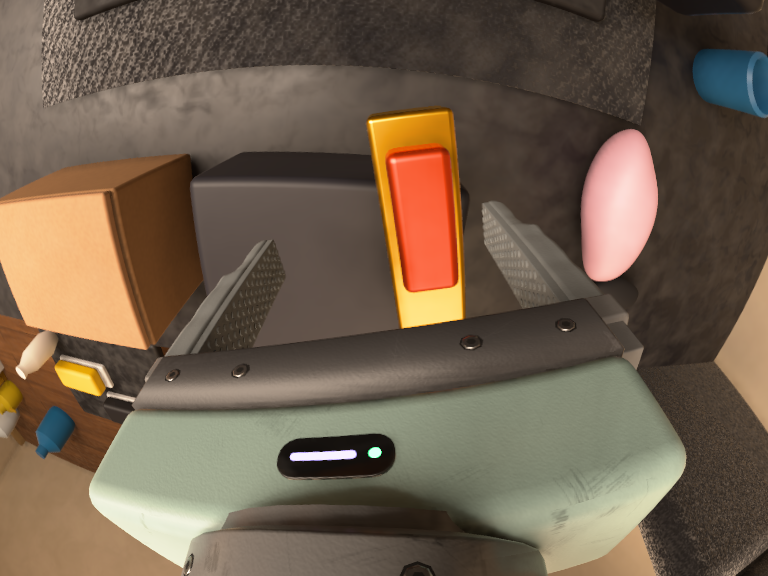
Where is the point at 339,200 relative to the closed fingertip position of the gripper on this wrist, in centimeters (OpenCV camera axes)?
(-3.0, -3.8, 6.5)

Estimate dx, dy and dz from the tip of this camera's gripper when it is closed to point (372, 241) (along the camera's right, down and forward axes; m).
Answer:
(-0.006, -0.010, 0.082)

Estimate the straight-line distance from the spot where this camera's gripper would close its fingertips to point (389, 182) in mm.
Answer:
34

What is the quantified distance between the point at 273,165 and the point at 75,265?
0.686 feet

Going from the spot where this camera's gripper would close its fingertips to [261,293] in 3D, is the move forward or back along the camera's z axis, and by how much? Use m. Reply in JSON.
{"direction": "back", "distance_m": 0.025}

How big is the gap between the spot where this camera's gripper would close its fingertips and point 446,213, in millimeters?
43

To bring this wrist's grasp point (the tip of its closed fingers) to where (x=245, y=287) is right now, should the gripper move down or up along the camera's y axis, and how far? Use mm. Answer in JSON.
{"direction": "down", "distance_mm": 25}

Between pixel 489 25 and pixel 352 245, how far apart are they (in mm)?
256

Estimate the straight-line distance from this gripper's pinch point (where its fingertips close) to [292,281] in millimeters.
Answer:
125

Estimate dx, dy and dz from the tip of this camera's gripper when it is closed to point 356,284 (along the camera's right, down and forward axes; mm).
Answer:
(-20, 22, 102)

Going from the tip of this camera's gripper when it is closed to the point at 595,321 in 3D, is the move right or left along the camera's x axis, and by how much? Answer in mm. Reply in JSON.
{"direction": "right", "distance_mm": 47}

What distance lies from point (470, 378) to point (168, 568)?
3473 mm

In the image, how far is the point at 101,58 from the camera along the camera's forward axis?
0.256 m

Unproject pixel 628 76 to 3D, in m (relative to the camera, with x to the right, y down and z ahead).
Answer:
(0.274, -0.237, 0.280)

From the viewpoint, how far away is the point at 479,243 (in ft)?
1.306

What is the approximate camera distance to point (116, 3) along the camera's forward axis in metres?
0.216

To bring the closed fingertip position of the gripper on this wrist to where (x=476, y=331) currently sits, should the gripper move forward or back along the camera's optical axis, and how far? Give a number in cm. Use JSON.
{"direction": "back", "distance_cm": 11.3}

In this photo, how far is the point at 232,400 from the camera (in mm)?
66

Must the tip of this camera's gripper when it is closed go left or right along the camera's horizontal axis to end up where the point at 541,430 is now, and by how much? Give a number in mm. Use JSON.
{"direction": "right", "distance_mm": 26}

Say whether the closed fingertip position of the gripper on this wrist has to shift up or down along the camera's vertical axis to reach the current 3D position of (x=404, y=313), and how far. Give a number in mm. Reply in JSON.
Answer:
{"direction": "down", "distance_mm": 44}
